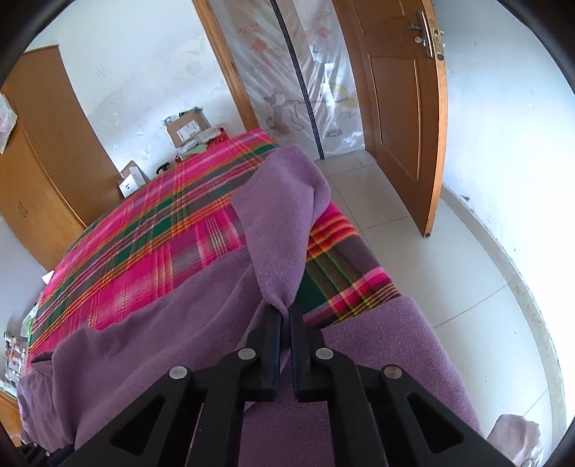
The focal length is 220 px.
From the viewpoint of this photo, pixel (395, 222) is 103.4 cm away.
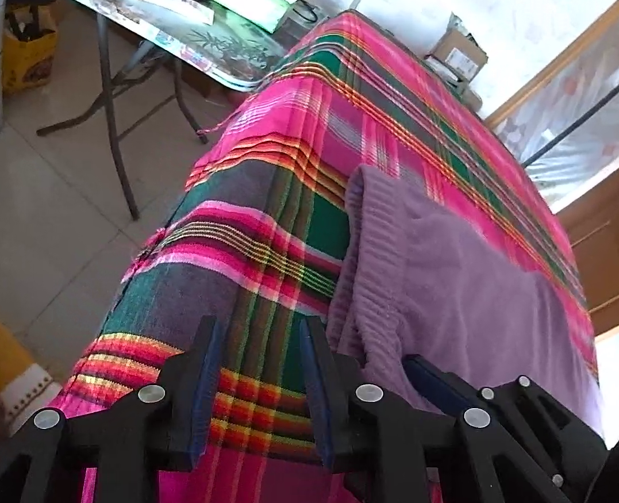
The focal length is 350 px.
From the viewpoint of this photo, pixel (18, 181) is 66.6 cm away.
